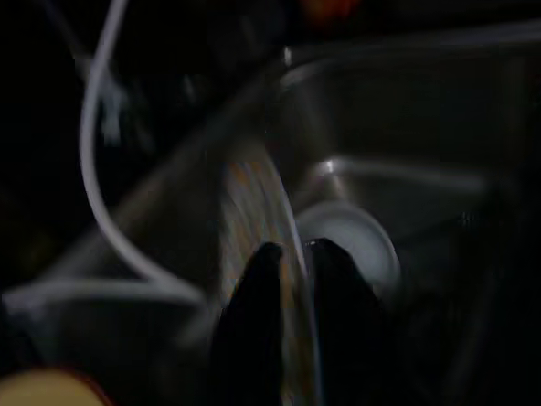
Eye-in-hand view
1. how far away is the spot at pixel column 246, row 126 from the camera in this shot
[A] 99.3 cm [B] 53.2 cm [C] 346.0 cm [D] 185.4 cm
B
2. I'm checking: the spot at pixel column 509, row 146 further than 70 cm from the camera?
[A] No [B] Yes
A
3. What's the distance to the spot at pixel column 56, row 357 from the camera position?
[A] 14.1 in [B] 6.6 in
A
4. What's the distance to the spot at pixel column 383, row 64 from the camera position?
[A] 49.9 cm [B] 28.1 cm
A
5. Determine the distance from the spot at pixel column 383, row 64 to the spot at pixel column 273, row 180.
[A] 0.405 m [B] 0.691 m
A
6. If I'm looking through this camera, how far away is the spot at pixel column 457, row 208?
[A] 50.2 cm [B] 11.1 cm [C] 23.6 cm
A
